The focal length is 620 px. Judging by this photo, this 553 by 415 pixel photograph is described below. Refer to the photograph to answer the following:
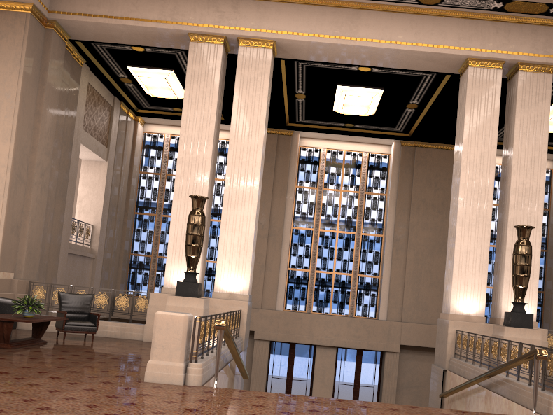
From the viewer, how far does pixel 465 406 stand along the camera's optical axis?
1009cm

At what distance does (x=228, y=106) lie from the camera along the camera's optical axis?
1788cm

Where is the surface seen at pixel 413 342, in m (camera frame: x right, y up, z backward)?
(4.13, -4.08, -18.22)

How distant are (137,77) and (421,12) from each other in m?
7.32

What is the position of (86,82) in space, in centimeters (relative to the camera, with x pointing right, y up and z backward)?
(-469, 307, -1577)

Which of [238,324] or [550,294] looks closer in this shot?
[238,324]

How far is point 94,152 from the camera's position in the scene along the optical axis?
16758mm

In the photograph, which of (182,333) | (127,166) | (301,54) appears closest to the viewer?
(182,333)

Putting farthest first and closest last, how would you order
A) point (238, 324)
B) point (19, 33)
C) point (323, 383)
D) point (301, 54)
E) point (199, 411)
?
1. point (323, 383)
2. point (301, 54)
3. point (19, 33)
4. point (238, 324)
5. point (199, 411)

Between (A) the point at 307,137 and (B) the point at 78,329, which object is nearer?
(B) the point at 78,329

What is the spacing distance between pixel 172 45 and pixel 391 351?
10626mm

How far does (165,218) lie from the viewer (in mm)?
20103

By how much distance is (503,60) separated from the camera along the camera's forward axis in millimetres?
12762

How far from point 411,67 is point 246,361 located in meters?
10.3

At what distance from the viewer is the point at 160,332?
7.05 metres

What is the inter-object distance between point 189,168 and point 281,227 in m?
6.95

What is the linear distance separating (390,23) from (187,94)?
4.39m

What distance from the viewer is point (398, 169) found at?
1945 cm

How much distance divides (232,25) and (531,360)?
879cm

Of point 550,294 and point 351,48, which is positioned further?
point 550,294

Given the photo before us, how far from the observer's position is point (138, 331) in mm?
12178

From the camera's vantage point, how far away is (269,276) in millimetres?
19080

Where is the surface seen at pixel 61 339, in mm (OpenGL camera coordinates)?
(-3842, -2355, -11012)
